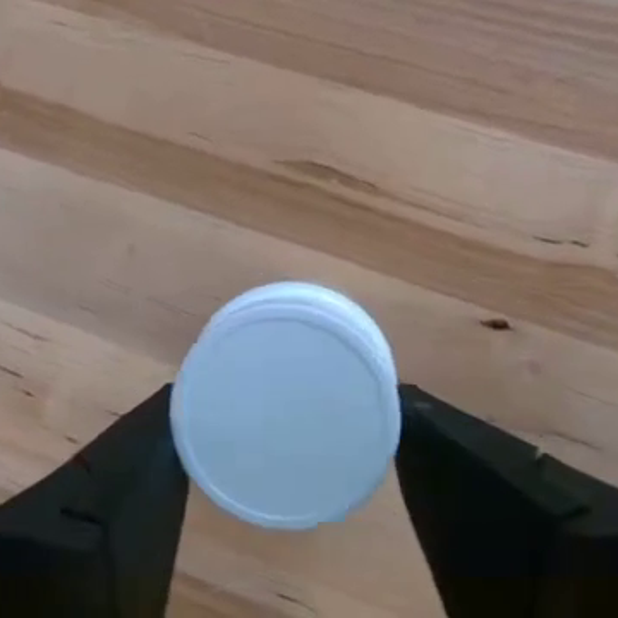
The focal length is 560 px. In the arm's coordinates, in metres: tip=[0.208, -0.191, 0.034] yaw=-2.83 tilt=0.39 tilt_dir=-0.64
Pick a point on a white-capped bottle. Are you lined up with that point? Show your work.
White-capped bottle: pixel (285, 404)
Going straight down, the gripper lands at: (299, 403)
Error right in the image ≈ 0.002 m
Error up in the image ≈ 0.006 m
Image right, in the arm's axes = (cos(yaw), sin(yaw)) = (cos(-2.83), sin(-2.83)) = (-0.952, -0.307)
Image up, in the arm's axes = (-sin(yaw), cos(yaw)) = (0.307, -0.952)
Move = error right × image right + error up × image up = 0.002 × (-0.952, -0.307) + 0.006 × (0.307, -0.952) = (0.000, -0.006) m
Target = tip + move = (0.208, -0.191) + (0.000, -0.006) = (0.208, -0.197) m
Length of the move = √(0.000² + (-0.006)²) = 0.006 m
Lined up (within 0.02 m)? 0.006 < 0.02, so yes
